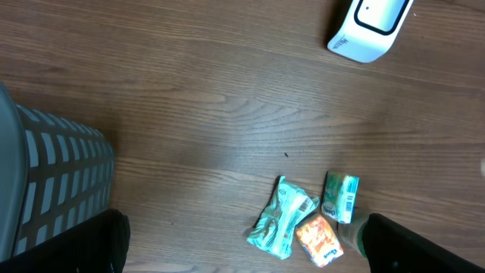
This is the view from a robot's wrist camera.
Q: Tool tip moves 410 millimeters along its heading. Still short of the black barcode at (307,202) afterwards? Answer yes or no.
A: no
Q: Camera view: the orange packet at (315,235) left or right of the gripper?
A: right
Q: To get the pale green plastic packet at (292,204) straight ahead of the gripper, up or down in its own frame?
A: down
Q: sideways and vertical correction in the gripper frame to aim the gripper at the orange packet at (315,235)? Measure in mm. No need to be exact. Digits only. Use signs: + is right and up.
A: [119, -251]
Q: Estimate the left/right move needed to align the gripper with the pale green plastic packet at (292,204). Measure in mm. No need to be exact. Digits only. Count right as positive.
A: 78
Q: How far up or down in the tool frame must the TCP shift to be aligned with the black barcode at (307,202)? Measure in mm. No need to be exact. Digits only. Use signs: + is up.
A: -200
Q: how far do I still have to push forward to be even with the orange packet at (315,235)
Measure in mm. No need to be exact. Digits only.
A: 222
